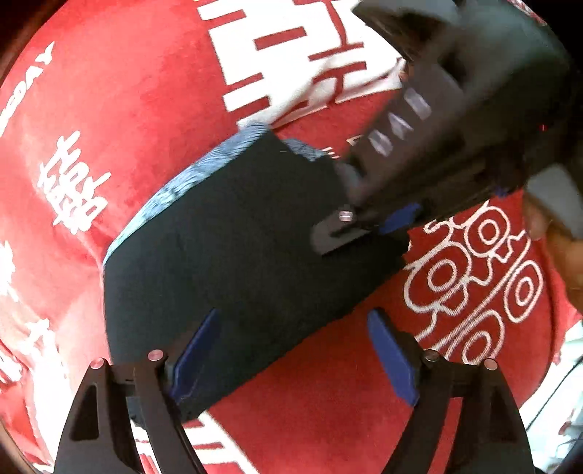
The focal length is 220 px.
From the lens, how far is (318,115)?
0.997 feet

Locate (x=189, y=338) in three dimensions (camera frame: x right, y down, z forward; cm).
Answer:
(-4.9, 4.2, 9.1)

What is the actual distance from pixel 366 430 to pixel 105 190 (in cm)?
41.7

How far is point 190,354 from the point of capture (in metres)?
0.083

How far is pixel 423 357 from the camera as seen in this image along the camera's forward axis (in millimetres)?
76

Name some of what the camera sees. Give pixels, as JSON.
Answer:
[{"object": "folded black pants", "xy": [233, 255]}, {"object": "red cloth", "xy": [138, 102]}]

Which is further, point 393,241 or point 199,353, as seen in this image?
point 393,241

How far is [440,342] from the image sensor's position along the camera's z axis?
0.151m

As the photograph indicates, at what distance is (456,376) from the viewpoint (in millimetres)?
63

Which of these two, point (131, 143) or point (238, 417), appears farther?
point (131, 143)

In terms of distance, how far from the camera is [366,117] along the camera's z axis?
29.1cm

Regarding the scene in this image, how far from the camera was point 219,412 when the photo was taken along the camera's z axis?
6.29 inches

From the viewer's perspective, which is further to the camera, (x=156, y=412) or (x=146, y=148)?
(x=146, y=148)

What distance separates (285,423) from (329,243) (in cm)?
15.3

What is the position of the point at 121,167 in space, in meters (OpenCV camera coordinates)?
(-0.236, -0.109, 0.228)

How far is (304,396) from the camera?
0.521 feet

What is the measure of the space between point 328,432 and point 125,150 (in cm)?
38.4

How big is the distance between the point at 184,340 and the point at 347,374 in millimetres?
133
